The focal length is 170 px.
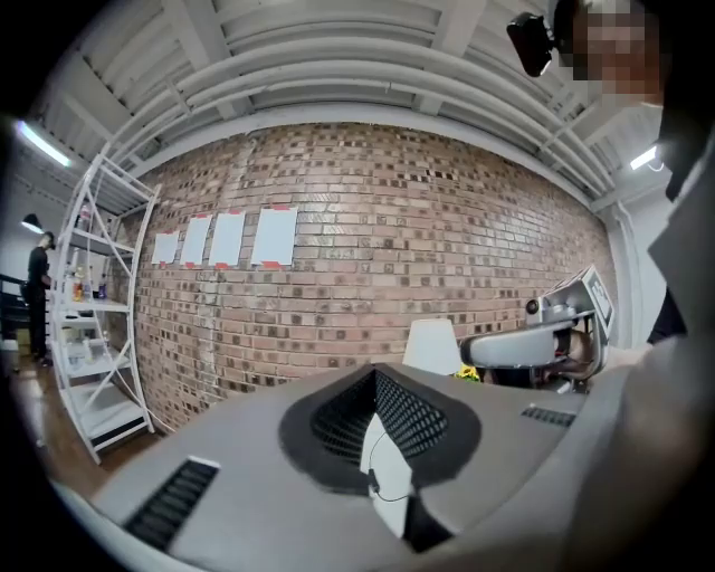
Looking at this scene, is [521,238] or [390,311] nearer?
[390,311]

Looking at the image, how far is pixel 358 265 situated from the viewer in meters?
0.753

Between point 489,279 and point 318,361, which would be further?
point 489,279

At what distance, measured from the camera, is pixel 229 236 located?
0.722m

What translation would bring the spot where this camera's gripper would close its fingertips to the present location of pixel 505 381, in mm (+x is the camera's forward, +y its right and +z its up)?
(10, 123, -43)

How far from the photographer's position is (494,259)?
0.812m

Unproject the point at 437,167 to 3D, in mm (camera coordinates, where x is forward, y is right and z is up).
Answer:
(873, 424, 699)

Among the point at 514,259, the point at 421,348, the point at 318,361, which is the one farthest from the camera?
the point at 514,259

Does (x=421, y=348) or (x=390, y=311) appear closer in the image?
(x=421, y=348)

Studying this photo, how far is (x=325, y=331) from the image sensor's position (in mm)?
701

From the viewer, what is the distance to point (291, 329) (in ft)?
2.265

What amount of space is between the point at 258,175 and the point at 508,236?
60.72 inches

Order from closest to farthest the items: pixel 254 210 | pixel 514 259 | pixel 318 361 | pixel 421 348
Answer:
1. pixel 421 348
2. pixel 318 361
3. pixel 254 210
4. pixel 514 259

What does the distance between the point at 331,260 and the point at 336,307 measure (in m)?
0.212

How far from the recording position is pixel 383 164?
2.766ft

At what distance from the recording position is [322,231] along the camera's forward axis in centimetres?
76.2

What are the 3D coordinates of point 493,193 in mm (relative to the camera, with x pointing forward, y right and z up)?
(885, 824, 575)

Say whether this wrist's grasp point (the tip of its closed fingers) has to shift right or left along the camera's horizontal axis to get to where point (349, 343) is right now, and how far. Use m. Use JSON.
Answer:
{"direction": "left", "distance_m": 0.089}

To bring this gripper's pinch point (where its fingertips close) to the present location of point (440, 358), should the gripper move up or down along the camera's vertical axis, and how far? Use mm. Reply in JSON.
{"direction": "down", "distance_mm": 190}

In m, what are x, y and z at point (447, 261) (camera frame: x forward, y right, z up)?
(0.787, 0.393, 0.095)

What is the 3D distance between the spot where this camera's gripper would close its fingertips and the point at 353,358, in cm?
65.3

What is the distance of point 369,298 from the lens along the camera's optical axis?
2.413 feet

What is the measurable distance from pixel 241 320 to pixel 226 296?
5.84 inches

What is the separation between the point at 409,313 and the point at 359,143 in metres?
1.020

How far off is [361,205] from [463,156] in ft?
2.770

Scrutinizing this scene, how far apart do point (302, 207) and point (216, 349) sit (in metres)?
0.840

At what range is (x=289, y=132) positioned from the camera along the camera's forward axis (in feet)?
2.768
